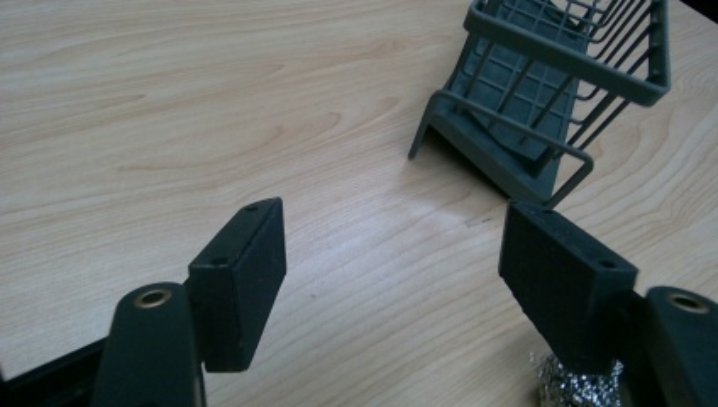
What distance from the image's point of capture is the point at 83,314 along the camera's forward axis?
166mm

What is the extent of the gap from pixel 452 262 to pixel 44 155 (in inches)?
9.45

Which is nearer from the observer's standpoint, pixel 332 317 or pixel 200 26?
pixel 332 317

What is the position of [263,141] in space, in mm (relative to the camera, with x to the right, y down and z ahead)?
(-62, -40, 237)

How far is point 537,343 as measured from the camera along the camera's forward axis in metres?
0.191

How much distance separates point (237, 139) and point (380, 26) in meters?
0.181

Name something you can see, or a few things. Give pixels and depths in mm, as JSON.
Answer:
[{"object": "basket", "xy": [542, 85], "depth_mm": 251}, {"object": "steel wool", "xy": [576, 385], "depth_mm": 157}]

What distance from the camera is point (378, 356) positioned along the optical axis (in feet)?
0.577

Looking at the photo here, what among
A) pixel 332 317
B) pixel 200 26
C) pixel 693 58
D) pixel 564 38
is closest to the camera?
pixel 332 317

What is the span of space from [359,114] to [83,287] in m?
0.190

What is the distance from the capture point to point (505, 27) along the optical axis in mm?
162

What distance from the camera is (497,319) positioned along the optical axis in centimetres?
19.5

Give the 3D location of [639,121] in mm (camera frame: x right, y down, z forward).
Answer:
(238, -70, 310)

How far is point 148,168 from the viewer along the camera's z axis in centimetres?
21.3

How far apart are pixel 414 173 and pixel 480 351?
0.113 metres

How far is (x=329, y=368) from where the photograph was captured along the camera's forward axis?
170 millimetres

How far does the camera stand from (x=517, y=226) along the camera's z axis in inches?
3.70

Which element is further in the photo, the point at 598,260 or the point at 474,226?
the point at 474,226
